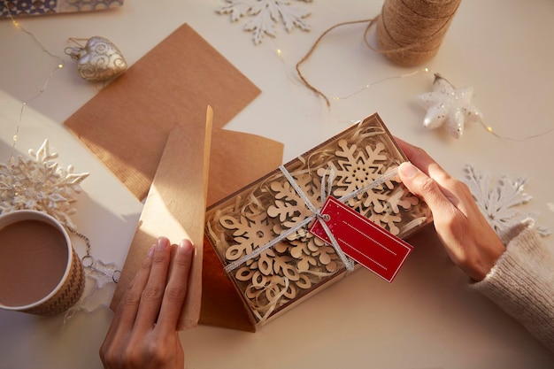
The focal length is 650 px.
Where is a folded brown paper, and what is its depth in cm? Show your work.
Location: (175, 209)
Endpoints: (179, 327), (209, 108)
Span in pixels = √((209 − 179)² + (327 − 108)²) = 221 px
Actual span ≈ 22.2 cm
Depth = focal length × actual span / span in pixels = 650 × 22.2 / 221 = 65.3 cm
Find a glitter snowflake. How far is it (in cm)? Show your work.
Location: (500, 200)
Endpoints: (465, 171), (545, 235)
Span in pixels = √((545 − 465)² + (235 − 171)²) = 102 px
Actual span ≈ 11.2 cm
Depth = focal length × actual span / span in pixels = 650 × 11.2 / 102 = 71.4 cm
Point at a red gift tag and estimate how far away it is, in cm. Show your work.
Location: (363, 239)
Endpoints: (321, 211), (401, 265)
Span in pixels = √((401 − 321)² + (265 − 211)²) = 97 px
Actual span ≈ 8.8 cm
Depth = focal length × actual span / span in pixels = 650 × 8.8 / 97 = 59.0 cm
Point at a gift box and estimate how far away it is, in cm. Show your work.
Location: (300, 206)
Endpoints: (227, 275), (404, 160)
Span in pixels = √((404 − 227)² + (275 − 160)²) = 211 px
Actual span ≈ 19.8 cm
Depth = focal length × actual span / span in pixels = 650 × 19.8 / 211 = 61.0 cm
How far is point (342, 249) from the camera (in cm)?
59.1
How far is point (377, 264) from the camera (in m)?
0.590
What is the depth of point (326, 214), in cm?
59.3
